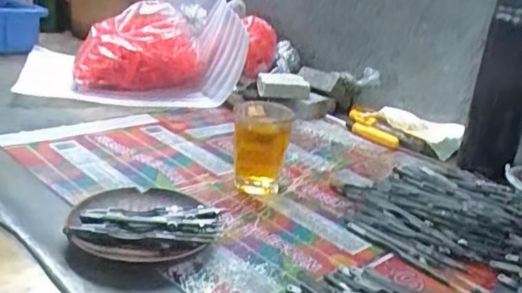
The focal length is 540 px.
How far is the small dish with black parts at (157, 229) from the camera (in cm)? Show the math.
Edges: (65, 225), (221, 225)
Actual size ≈ 12.6 cm
Size in pixels = 221 - 65 = 156 px
Depth = focal length · actual size / size in pixels = 540 · 12.6 / 156 = 43.6 cm
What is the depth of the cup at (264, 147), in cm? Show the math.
Edges: (264, 100), (264, 194)
Actual size ≈ 9.6 cm
Size in pixels = 194 - 100 = 94 px
Depth = focal length · actual size / size in pixels = 540 · 9.6 / 94 = 55.1 cm
